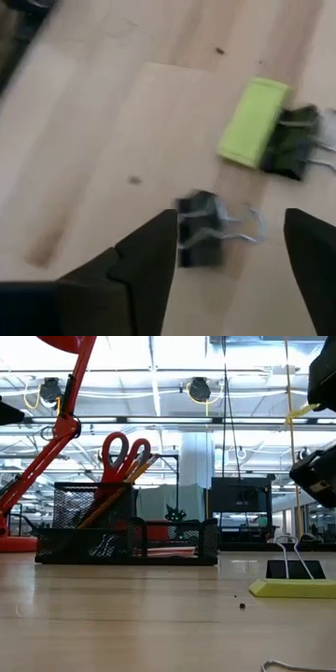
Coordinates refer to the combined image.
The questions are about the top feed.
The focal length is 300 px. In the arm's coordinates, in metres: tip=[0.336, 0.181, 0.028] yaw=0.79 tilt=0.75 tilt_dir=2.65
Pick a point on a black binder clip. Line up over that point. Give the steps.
Black binder clip: pixel (292, 154)
Going straight down, the gripper lands at: (243, 234)
Gap right in the image ≈ 0.025 m
Gap up in the image ≈ 0.035 m
Image right, in the arm's axes = (cos(yaw), sin(yaw)) = (cos(0.79), sin(0.79)) = (0.704, 0.710)
Image up, in the arm's axes = (-sin(yaw), cos(yaw)) = (-0.710, 0.704)
Move = gap right * image right + gap up * image up = 0.025 * (0.704, 0.710) + 0.035 * (-0.710, 0.704) = (-0.007, 0.042) m
Target = tip + move = (0.336, 0.181) + (-0.007, 0.042) = (0.329, 0.223) m
Distance to move = sqrt((-0.007)^2 + 0.042^2) = 0.043 m
Lined up before the move (within 0.02 m)? 0.043 >= 0.02, so no
